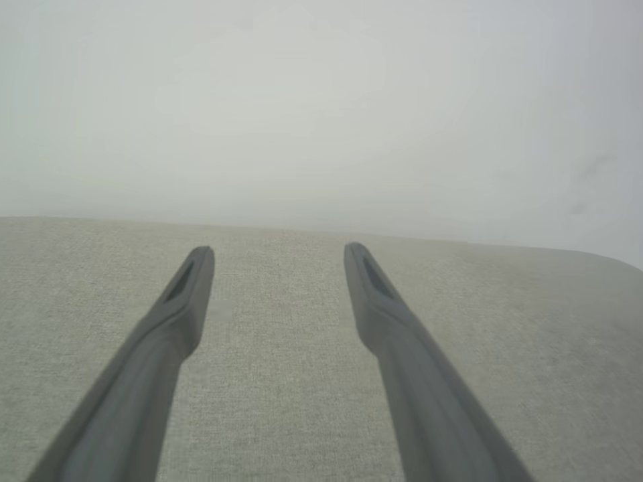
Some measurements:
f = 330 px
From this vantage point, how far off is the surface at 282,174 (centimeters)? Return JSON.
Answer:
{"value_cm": 59.1}
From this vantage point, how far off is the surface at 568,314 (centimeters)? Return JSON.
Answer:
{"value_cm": 38.4}
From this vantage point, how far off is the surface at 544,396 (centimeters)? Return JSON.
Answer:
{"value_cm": 27.6}
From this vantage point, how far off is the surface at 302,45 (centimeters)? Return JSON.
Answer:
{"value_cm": 49.4}
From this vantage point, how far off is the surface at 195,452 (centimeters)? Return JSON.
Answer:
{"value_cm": 19.0}
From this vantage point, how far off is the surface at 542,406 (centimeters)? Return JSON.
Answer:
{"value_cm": 26.8}
